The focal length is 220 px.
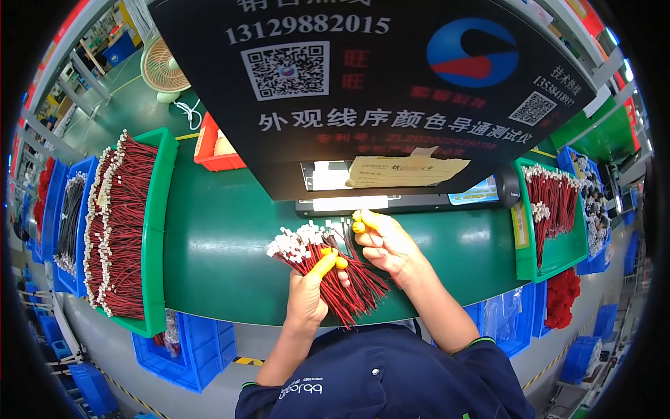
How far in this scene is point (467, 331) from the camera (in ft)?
0.86

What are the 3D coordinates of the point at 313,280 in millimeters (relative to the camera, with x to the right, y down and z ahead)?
(-27, 95, 272)

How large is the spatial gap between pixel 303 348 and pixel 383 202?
26.4 cm

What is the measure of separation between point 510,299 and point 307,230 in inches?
44.64

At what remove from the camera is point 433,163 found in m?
0.11

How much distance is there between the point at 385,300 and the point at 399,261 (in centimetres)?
9.6

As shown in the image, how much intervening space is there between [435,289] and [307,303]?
18.9 centimetres

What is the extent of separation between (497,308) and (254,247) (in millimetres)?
1002

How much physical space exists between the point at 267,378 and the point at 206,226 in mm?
308

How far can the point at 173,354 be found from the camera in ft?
1.98

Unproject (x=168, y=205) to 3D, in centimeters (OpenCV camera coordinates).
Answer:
(-36.6, -0.7, 37.1)

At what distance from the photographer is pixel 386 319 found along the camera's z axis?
0.33m

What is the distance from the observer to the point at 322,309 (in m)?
0.29

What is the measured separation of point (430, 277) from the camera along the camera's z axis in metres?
0.28

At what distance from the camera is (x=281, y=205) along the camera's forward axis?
0.38 meters

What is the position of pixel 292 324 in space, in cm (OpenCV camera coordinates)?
(-5.8, 16.2, 26.4)

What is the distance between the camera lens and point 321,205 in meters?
0.32

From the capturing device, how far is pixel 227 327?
916 millimetres
